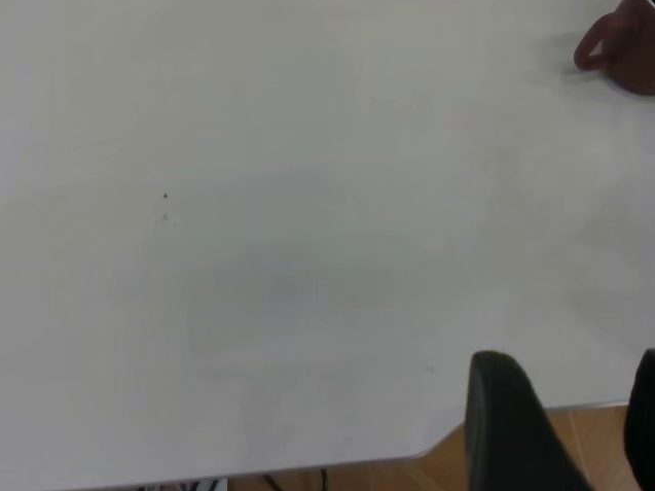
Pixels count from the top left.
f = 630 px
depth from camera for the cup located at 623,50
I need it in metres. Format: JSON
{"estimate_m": 0.56}
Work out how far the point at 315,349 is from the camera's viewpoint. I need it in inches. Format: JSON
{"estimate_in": 19}
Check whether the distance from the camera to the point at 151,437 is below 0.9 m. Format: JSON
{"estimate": true}
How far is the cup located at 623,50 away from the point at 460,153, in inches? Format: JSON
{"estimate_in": 7}
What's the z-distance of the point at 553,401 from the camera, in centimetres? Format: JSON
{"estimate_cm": 46}
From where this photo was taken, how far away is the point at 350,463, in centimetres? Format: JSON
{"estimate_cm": 45}
